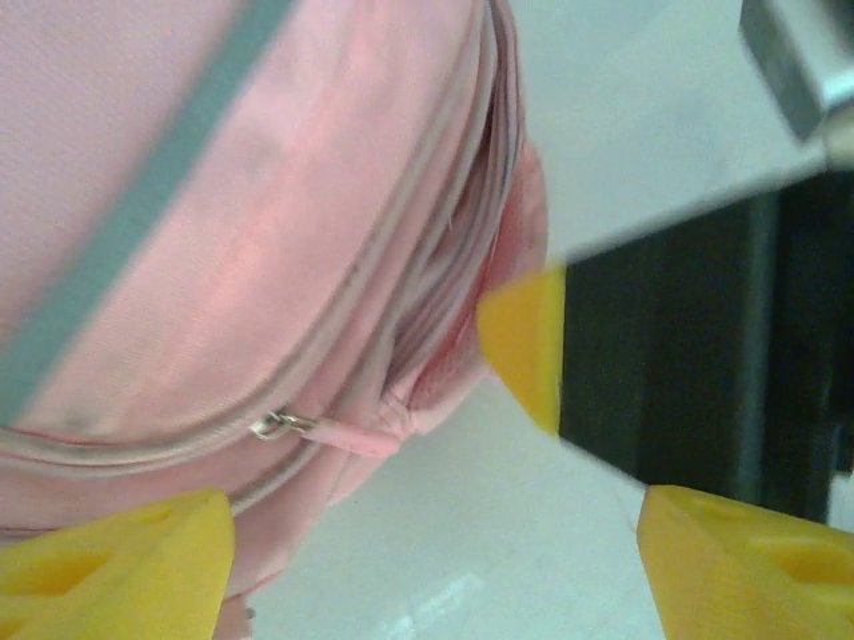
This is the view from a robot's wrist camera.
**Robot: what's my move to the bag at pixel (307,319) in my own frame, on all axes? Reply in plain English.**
Shift 0.036 meters left, 0.008 meters up and 0.063 meters forward.

